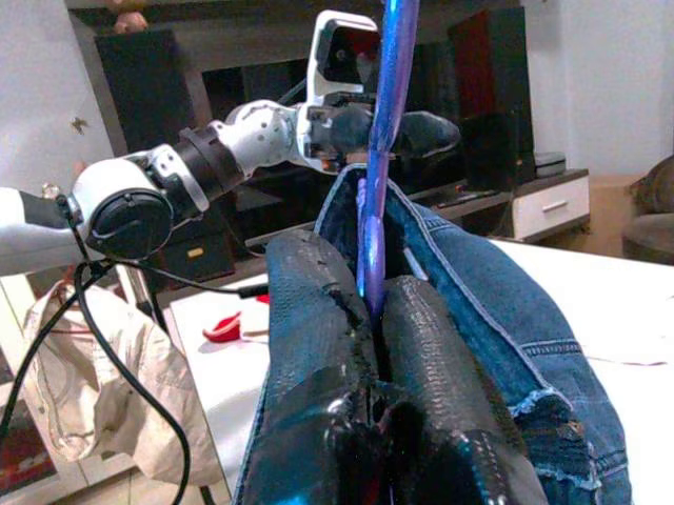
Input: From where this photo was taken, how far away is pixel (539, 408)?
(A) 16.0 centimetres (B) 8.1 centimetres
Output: (B) 8.1 centimetres
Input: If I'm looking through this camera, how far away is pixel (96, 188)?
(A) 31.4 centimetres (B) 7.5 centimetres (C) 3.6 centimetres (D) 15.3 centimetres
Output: (A) 31.4 centimetres
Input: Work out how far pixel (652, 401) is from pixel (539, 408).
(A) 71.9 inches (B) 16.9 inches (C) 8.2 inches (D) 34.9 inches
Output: (B) 16.9 inches
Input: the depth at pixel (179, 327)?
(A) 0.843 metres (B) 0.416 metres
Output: (A) 0.843 metres
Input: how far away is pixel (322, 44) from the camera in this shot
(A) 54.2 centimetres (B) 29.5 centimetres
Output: (B) 29.5 centimetres
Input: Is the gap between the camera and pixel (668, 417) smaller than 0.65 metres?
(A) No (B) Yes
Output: (B) Yes
